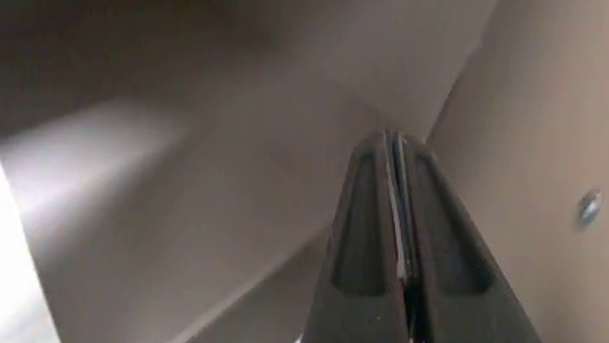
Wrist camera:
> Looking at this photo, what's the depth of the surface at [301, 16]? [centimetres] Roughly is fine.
The depth is 55 centimetres.
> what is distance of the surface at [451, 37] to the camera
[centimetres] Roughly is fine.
Close to 45 centimetres.
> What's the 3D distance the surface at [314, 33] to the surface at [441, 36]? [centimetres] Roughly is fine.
Roughly 16 centimetres.
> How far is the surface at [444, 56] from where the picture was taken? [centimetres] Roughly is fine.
Around 46 centimetres.
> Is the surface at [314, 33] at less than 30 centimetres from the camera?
No.
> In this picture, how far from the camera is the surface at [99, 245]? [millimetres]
It's 338 millimetres away.
